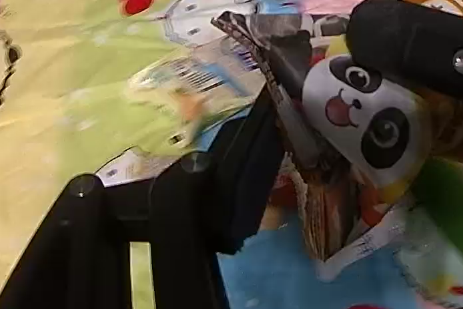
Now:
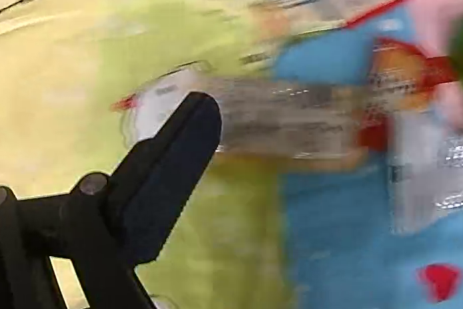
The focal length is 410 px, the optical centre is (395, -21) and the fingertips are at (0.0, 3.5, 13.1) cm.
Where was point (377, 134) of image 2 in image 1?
[288, 192]
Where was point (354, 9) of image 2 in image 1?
[264, 84]
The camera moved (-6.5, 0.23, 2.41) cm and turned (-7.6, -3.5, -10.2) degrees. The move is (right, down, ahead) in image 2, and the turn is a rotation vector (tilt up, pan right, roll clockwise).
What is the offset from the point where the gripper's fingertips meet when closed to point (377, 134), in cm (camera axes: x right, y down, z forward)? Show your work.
In image 1: (288, 192)
Lens distortion: too large to triangulate
Depth by eye ≈ 22.8 cm
Right of the camera ≈ -1.0 cm
Down from the camera ≈ 9.1 cm
From the fingertips = (right, down, depth) − fingertips = (-1.0, 9.1, 22.8) − (0.0, 3.5, 13.1) = (-1.0, 5.6, 9.7) cm
Is that point where the fingertips would close? no
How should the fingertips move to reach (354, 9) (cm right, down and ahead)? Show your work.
In image 1: (264, 84)
Lens distortion: too large to triangulate
Depth by eye ≈ 29.9 cm
Right of the camera = (x − centre x) × depth / focal length = (354 − 395) × 29.9 / 410 = -3.0 cm
Down from the camera = (y − centre y) × depth / focal length = (9 − (-21)) × 29.9 / 410 = 2.2 cm
From the fingertips = (right, down, depth) − fingertips = (-3.0, 2.2, 29.9) − (0.0, 3.5, 13.1) = (-3.0, -1.3, 16.8) cm
Is that point where the fingertips would close? no
